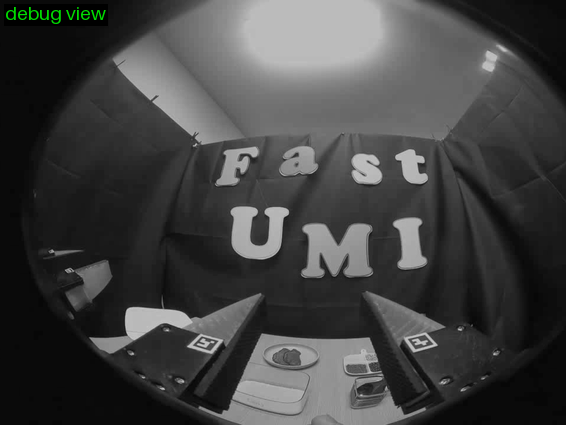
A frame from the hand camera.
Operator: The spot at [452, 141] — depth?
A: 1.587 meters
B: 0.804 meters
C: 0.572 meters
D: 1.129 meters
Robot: B
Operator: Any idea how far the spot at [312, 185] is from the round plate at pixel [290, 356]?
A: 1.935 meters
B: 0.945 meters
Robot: B
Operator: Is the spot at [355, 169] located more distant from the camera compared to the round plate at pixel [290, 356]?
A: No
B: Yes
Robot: B
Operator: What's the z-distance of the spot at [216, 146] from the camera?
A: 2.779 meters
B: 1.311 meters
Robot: B
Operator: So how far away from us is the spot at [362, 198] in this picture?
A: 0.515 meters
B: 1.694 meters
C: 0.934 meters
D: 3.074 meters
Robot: C
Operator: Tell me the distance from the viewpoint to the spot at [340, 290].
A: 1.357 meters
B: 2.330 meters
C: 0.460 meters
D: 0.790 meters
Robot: D
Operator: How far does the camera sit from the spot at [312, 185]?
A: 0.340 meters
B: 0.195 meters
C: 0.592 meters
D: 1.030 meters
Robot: D
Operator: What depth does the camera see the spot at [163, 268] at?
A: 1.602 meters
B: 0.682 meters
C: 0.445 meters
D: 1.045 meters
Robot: D
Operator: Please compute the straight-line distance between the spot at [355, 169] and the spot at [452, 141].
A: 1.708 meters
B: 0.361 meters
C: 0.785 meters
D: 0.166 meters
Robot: C
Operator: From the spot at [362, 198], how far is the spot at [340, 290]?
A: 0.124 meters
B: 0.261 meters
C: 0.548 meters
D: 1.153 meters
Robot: C
